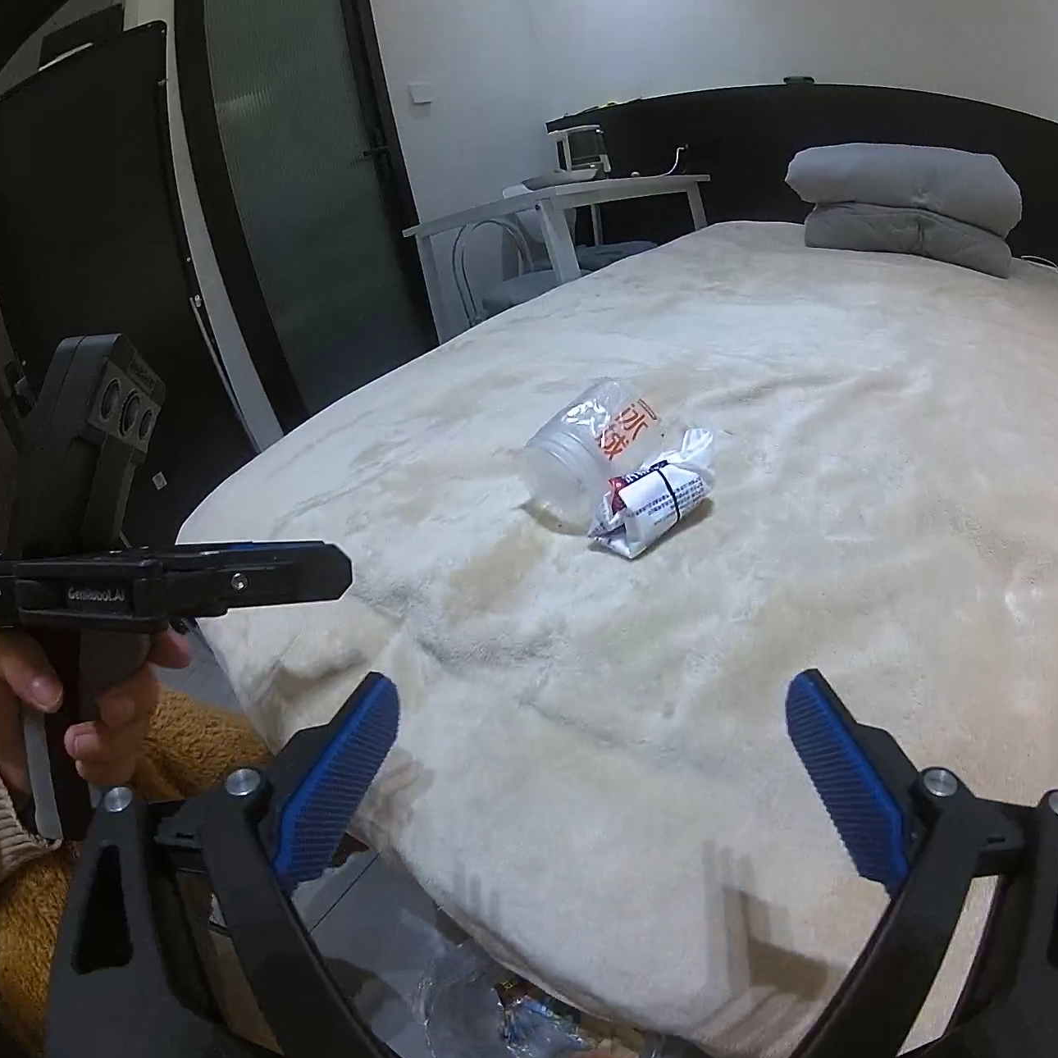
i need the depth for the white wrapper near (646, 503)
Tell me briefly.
The depth at the white wrapper near (646, 503) is 271 millimeters.
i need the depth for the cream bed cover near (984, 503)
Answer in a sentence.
The depth at the cream bed cover near (984, 503) is 251 millimeters.
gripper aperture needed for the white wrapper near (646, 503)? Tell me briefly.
The white wrapper near (646, 503) measures 37 millimeters across.
